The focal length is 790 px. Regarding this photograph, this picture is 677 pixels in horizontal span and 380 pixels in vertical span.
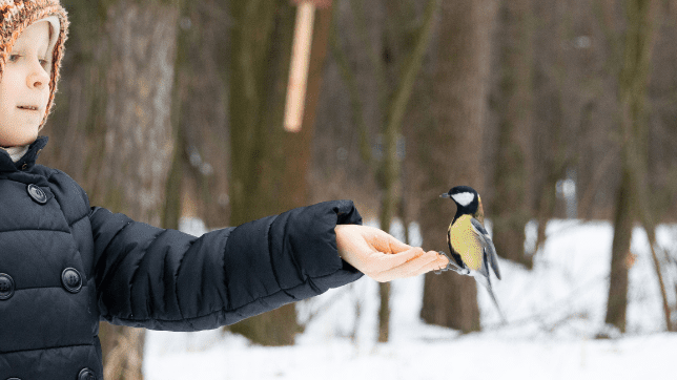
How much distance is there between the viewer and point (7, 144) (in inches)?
60.7

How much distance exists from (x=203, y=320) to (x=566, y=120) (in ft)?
43.3

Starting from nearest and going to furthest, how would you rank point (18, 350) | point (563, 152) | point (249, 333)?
point (18, 350), point (249, 333), point (563, 152)

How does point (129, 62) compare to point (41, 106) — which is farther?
point (129, 62)

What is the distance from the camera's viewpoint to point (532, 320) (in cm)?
640

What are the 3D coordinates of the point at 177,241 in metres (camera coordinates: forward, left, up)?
(1.71, 0.35, -0.11)

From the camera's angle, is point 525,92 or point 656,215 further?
point 525,92

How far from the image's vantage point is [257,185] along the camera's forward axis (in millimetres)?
5937

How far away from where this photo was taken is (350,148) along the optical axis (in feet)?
62.8

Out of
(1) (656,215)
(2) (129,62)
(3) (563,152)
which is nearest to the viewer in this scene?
(2) (129,62)

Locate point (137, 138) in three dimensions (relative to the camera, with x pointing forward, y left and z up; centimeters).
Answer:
(351, 91, 24)

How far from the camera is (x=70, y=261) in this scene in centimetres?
151

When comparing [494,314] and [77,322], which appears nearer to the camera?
[77,322]

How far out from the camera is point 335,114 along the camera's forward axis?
2025 cm

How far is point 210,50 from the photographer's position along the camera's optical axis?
1130 cm

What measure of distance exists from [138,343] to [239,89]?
9.31ft

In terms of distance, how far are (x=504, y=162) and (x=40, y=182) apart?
9067mm

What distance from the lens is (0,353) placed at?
138cm

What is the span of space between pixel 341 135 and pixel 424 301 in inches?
528

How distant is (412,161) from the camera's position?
7719 millimetres

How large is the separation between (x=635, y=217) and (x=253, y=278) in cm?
616

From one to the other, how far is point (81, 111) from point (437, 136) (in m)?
3.13

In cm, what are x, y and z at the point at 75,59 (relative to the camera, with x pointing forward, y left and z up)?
(829, 285, 141)
